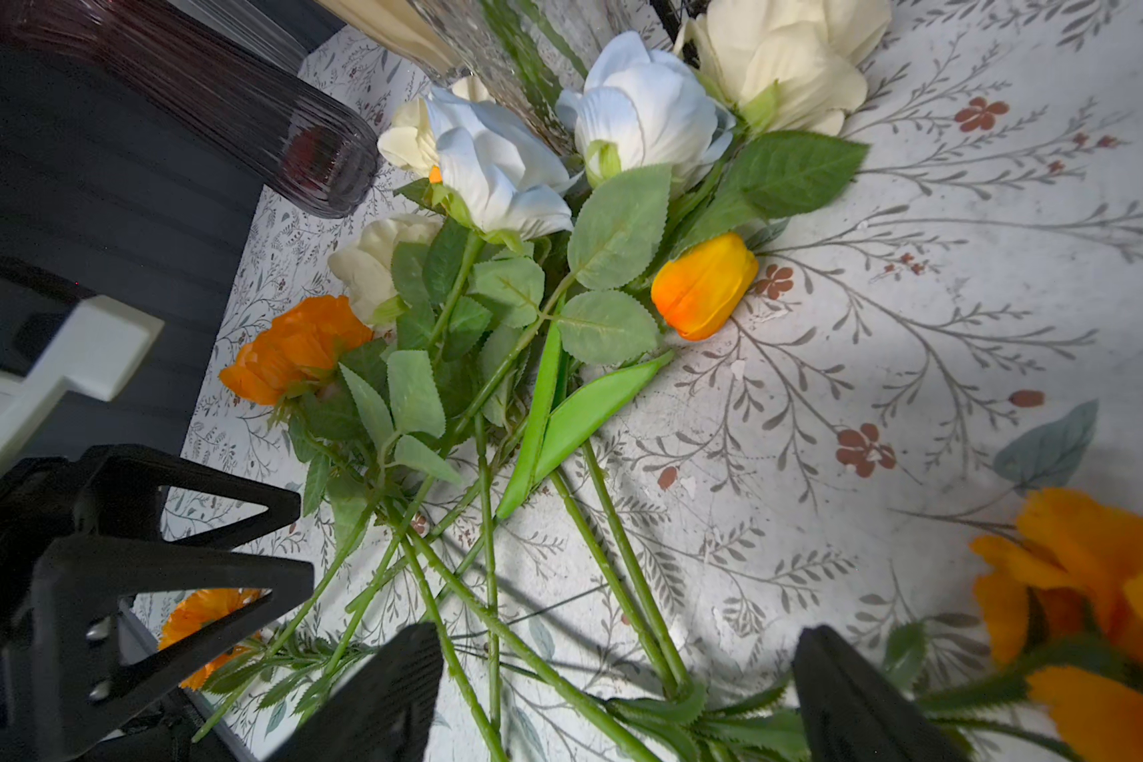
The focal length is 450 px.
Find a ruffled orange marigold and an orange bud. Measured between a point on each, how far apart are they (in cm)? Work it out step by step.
Ruffled orange marigold: at (295, 351), depth ≈ 33.2 cm
Orange bud: at (700, 285), depth ≈ 18.4 cm
Difference across the image ≈ 27.3 cm
Depth difference = 33.2 - 18.4 = 14.8 cm
Straight-line distance = sqrt(difference across the image^2 + depth difference^2) = sqrt(27.3^2 + 14.8^2) = 31.1 cm
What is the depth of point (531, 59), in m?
0.202
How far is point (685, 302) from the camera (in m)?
0.186
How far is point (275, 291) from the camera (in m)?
0.502
